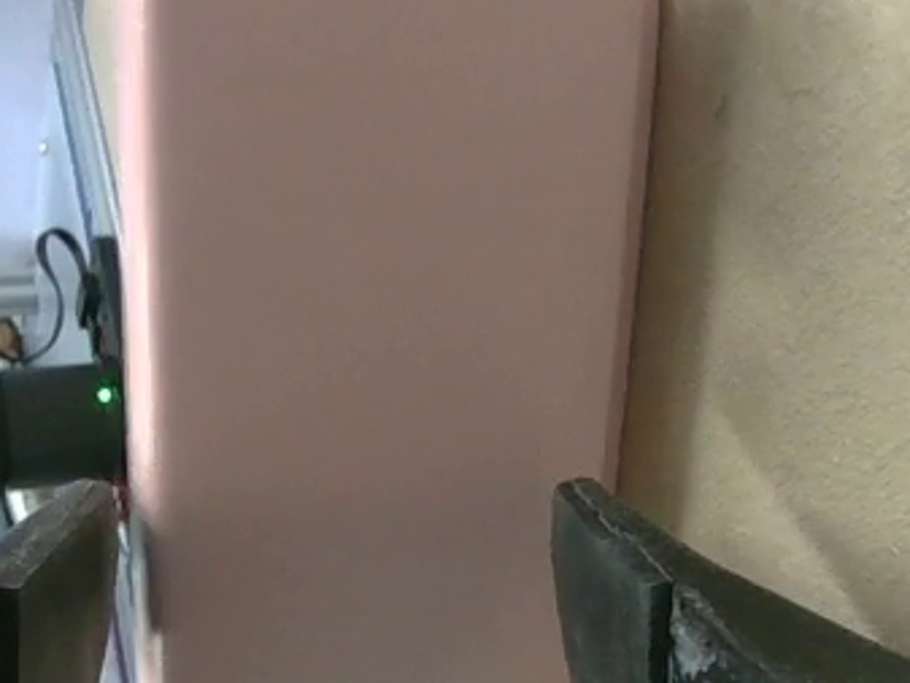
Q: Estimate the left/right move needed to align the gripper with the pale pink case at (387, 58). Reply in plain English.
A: Measured sideways from the fingers, the position of the pale pink case at (387, 58) is 7 mm right.
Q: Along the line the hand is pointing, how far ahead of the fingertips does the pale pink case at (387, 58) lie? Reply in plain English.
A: To be level with the pale pink case at (387, 58), the gripper must still advance 36 mm.
